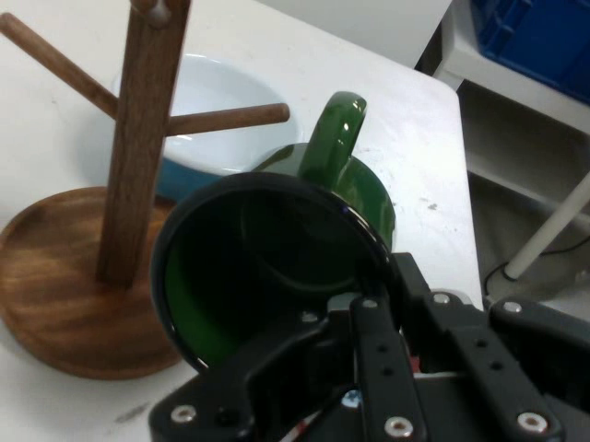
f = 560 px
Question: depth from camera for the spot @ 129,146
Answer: The camera sees the spot @ 129,146 at a depth of 10.7 inches.

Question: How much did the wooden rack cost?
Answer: Can't tell from the photo.

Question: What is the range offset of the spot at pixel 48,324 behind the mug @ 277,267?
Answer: Depth-wise, the spot at pixel 48,324 exceeds the mug @ 277,267 by 2.7 inches.

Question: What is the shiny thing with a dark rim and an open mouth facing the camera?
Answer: It's a mug.

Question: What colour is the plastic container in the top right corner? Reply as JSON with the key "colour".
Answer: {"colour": "blue"}

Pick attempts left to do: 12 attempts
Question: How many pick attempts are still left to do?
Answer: There are 12 attempts left to do.

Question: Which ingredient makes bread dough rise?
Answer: Yeast, usually.

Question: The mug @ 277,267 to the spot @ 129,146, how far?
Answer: Measured point to point, the mug @ 277,267 and the spot @ 129,146 are 3.8 inches apart.

